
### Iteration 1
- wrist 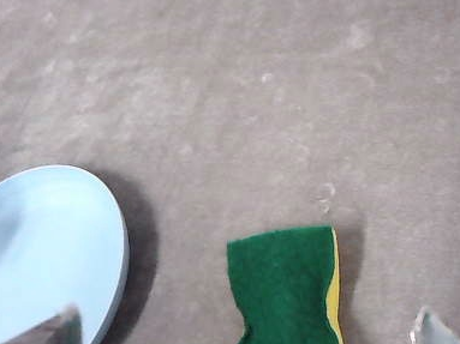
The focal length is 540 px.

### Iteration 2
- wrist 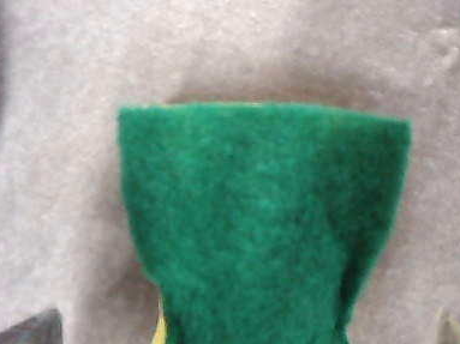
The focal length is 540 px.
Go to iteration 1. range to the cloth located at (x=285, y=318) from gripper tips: 16.3 cm.
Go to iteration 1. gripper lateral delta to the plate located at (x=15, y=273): Left: 18.5 cm.
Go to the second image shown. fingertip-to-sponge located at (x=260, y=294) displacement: Right: 0.2 cm; up: 1.3 cm; back: 0.8 cm.
